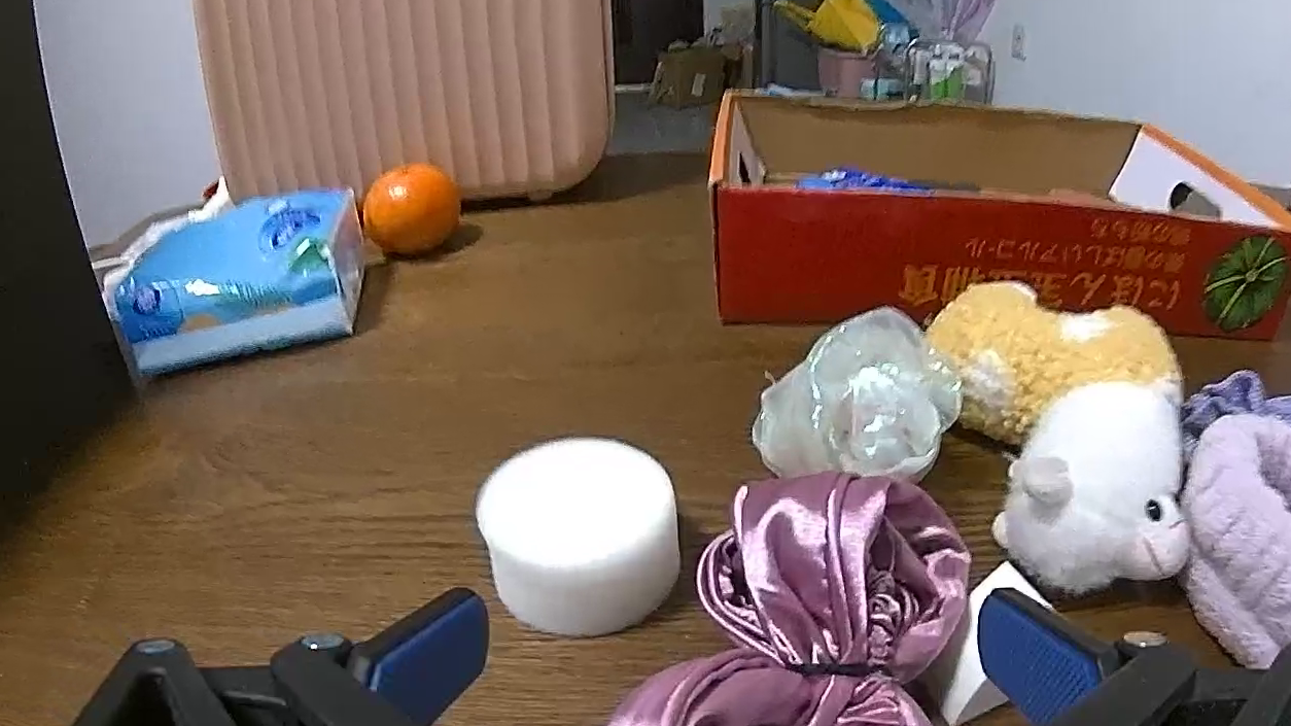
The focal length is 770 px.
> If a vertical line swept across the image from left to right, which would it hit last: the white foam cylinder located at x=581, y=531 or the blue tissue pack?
the white foam cylinder
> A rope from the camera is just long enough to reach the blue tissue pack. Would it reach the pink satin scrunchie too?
yes
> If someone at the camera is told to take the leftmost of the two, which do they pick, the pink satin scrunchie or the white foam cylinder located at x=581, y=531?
the white foam cylinder
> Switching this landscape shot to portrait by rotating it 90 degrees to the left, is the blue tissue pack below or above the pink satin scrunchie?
below
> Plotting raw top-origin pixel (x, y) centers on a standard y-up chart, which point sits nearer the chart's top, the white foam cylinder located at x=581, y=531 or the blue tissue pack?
the white foam cylinder
